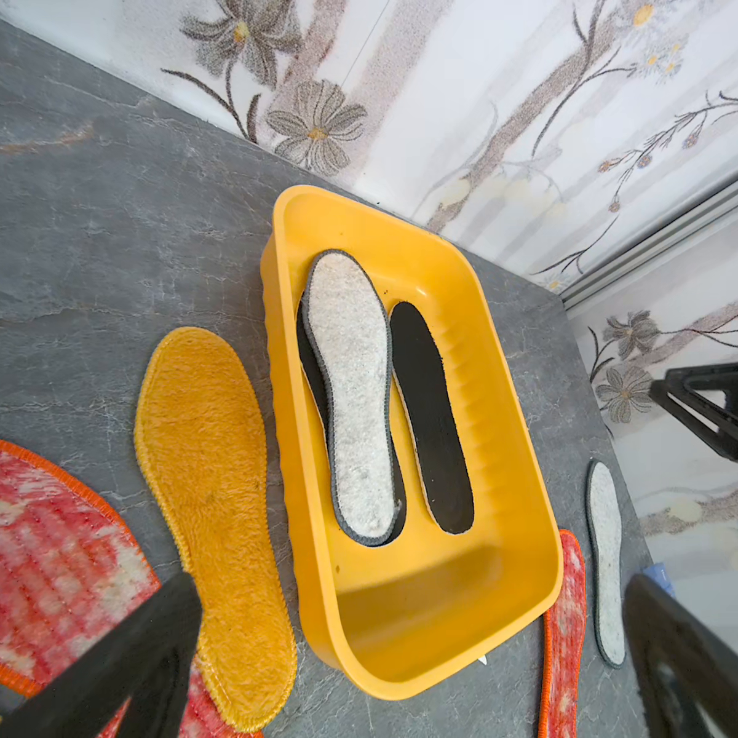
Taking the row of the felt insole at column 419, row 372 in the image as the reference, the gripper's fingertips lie below it.
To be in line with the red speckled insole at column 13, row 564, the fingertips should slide 19 cm to the left.
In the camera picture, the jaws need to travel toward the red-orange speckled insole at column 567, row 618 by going down.
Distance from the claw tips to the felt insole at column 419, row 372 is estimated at 34 cm.
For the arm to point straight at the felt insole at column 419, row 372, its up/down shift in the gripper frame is 11 cm down.
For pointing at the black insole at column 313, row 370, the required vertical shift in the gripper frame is down.
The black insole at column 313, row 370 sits 26 cm from the gripper's fingertips.
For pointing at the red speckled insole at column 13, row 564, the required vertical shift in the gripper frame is down.
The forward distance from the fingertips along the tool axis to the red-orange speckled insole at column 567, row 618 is 22 cm.
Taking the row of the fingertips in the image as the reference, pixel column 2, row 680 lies below it.
